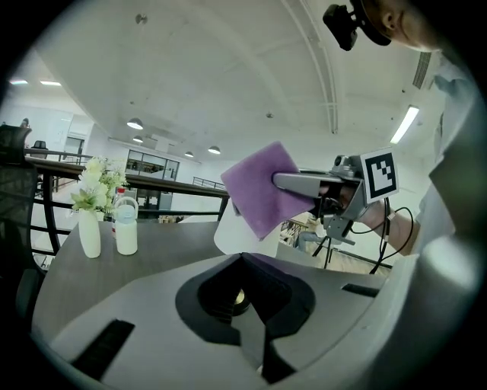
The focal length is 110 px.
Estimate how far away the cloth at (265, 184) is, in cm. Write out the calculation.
Physical size ≈ 13.0 cm
Endpoints: (248, 156), (286, 219)
Size in the image = √((286 - 248)² + (219 - 156)²) = 74 px
Distance from the camera = focal length × physical size / size in the image = 110 × 13.0 / 74 = 19.3 cm
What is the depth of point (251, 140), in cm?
445.1
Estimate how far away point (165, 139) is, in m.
4.886
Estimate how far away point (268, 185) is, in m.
0.194
